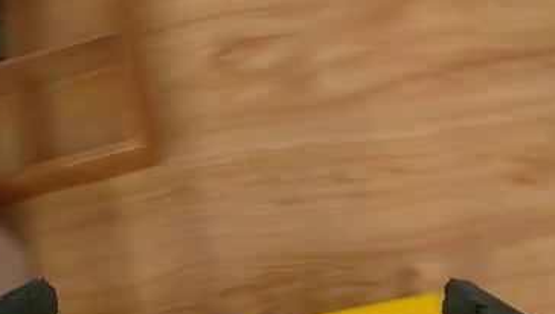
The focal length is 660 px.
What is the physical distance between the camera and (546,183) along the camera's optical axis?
43.7 cm

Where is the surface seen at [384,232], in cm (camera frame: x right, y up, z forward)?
(7.4, -5.2, 44.8)

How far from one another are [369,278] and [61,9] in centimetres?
31.8

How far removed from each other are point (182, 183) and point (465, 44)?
22.7 centimetres

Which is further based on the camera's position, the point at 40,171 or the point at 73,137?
the point at 73,137

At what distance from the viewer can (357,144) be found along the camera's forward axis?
18.46 inches

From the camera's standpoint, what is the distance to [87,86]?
1.702 ft

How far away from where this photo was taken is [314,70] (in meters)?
0.490

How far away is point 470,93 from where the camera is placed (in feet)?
1.521

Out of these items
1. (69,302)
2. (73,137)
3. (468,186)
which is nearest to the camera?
(468,186)

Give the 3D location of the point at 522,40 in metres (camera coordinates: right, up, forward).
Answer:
(0.171, 0.081, 0.467)

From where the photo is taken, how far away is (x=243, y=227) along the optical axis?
46.8cm

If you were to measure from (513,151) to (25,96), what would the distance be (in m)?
0.366

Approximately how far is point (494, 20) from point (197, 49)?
0.220m

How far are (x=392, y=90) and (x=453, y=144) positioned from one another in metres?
0.058

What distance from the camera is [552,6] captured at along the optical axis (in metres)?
0.469

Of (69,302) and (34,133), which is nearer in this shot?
(69,302)

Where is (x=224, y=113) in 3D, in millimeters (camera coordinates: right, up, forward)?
(-39, 31, 494)

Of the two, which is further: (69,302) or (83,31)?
(83,31)

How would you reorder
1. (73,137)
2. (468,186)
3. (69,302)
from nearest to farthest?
(468,186), (69,302), (73,137)

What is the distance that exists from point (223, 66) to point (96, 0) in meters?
0.116

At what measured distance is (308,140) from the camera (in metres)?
0.476

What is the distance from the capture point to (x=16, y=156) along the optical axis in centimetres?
51.3
